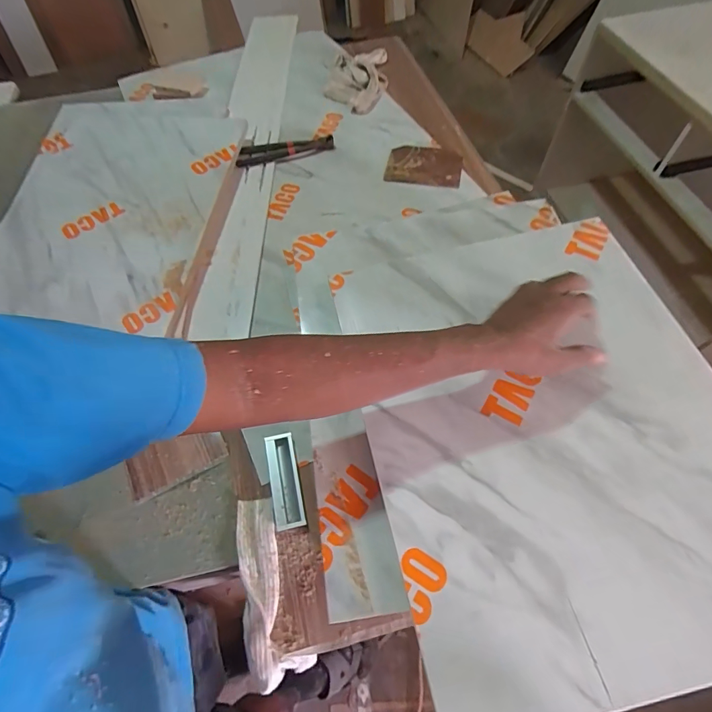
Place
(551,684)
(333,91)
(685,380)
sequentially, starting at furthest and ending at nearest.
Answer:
1. (333,91)
2. (685,380)
3. (551,684)

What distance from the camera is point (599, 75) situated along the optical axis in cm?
170.0

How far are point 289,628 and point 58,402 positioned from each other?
41.1 centimetres

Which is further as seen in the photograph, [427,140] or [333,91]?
[333,91]

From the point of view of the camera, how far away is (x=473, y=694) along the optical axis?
33.5 cm

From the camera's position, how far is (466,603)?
368mm

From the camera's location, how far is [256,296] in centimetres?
76.5

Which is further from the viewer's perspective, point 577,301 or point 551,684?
point 577,301

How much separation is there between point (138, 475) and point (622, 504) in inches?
24.08

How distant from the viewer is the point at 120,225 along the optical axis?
800 millimetres

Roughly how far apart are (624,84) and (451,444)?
76.32 inches

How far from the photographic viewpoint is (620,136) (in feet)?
5.208

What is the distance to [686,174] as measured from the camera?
1457mm

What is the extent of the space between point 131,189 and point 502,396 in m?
0.831

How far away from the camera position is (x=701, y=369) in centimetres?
48.6

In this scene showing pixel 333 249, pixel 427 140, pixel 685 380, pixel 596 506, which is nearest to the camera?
pixel 596 506

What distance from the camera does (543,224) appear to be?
621mm

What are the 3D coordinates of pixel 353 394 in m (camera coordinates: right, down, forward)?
(-0.002, 0.036, 0.381)

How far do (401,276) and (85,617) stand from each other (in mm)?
469

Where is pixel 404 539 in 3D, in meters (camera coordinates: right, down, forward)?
(0.047, 0.177, 0.396)

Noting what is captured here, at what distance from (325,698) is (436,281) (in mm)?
1176

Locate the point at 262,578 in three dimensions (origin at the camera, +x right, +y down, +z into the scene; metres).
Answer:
(-0.117, 0.279, 0.514)

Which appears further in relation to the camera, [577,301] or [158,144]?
[158,144]
